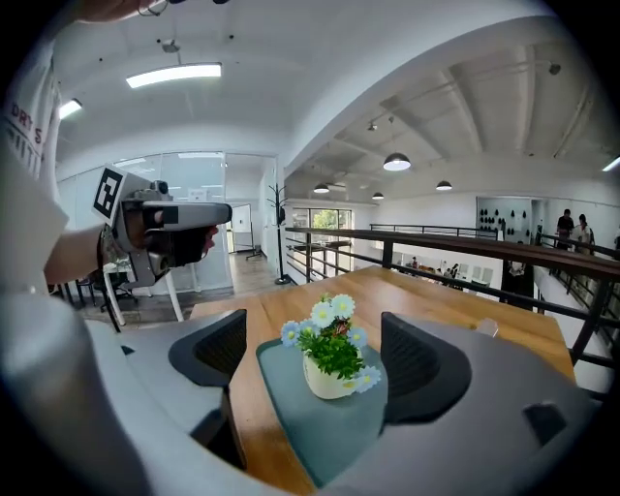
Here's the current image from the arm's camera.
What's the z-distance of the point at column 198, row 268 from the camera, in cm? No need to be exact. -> 208 cm
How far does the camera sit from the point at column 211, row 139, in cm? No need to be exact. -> 182 cm
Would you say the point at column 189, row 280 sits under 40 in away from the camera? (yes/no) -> no
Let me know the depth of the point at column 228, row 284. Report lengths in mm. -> 2369 mm
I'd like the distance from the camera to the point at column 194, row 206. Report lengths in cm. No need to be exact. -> 13 cm
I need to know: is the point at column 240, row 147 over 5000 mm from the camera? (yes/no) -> no
